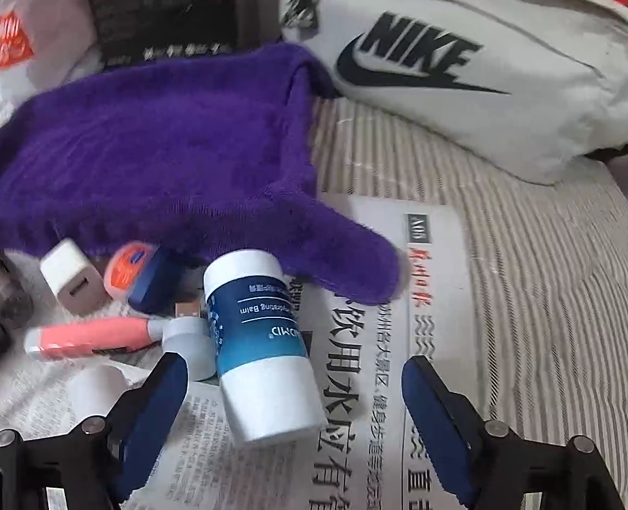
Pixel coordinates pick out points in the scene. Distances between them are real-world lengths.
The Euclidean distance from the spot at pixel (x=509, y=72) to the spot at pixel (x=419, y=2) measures 86 mm.
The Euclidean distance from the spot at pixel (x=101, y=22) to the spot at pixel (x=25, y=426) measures 469 mm.
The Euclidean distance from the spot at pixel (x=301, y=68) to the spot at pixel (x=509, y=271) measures 221 mm.
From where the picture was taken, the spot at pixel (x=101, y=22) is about 301 mm away.
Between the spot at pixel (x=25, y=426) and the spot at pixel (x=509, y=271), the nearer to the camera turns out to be the spot at pixel (x=25, y=426).
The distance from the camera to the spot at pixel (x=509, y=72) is 186 mm.
